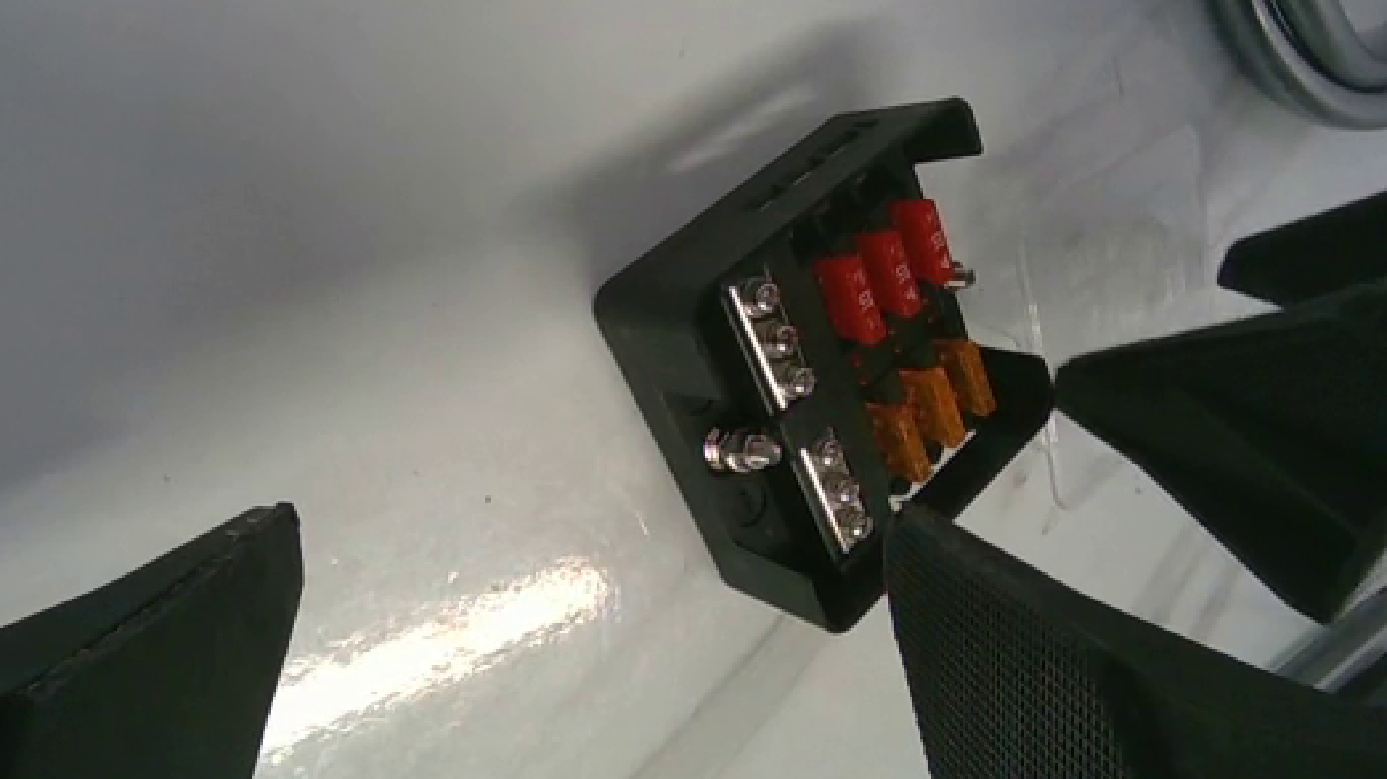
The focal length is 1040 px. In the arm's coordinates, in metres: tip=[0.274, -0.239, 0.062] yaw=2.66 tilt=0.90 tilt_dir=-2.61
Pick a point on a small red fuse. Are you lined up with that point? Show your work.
Small red fuse: pixel (842, 276)
Where the gripper would land, going straight down: (393, 451)
Gap right in the picture ≈ 0.084 m
Gap up in the picture ≈ 0.032 m
Picture right, in the arm's axes = (cos(yaw), sin(yaw)) = (cos(2.66), sin(2.66)) = (-0.886, 0.463)
Picture up, in the arm's axes = (-sin(yaw), cos(yaw)) = (-0.463, -0.886)
Move = gap right · picture right + gap up · picture up = 0.084 · (-0.886, 0.463) + 0.032 · (-0.463, -0.886) = (-0.089, 0.011) m
Target = tip + move = (0.274, -0.239) + (-0.089, 0.011) = (0.185, -0.228) m
Length of the move = √((-0.089)² + 0.011²) = 0.090 m
Lined up (within 0.02 m)? 0.090 ≥ 0.02, so no
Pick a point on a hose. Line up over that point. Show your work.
Hose: pixel (1348, 78)
Where the gripper would land, going straight down: (393, 451)
Gap right in the picture ≈ 0.336 m
Gap up in the picture ≈ 0.094 m
Picture right, in the arm's axes = (cos(yaw), sin(yaw)) = (cos(2.66), sin(2.66)) = (-0.886, 0.463)
Picture up, in the arm's axes = (-sin(yaw), cos(yaw)) = (-0.463, -0.886)
Move = gap right · picture right + gap up · picture up = 0.336 · (-0.886, 0.463) + 0.094 · (-0.463, -0.886) = (-0.341, 0.072) m
Target = tip + move = (0.274, -0.239) + (-0.341, 0.072) = (-0.067, -0.167) m
Length of the move = √((-0.341)² + 0.072²) = 0.349 m
Lined up before moving (within 0.02 m)? 0.349 ≥ 0.02, so no
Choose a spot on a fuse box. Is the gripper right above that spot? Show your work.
Fuse box: pixel (818, 390)
Where the gripper would land, going straight down: (393, 451)
Gap right in the picture ≈ 0.081 m
Gap up in the picture ≈ 0.009 m
Picture right, in the arm's axes = (cos(yaw), sin(yaw)) = (cos(2.66), sin(2.66)) = (-0.886, 0.463)
Picture up, in the arm's axes = (-sin(yaw), cos(yaw)) = (-0.463, -0.886)
Move = gap right · picture right + gap up · picture up = 0.081 · (-0.886, 0.463) + 0.009 · (-0.463, -0.886) = (-0.076, 0.030) m
Target = tip + move = (0.274, -0.239) + (-0.076, 0.030) = (0.198, -0.209) m
Length of the move = √((-0.076)² + 0.030²) = 0.082 m
Lined up (within 0.02 m)? 0.082 ≥ 0.02, so no
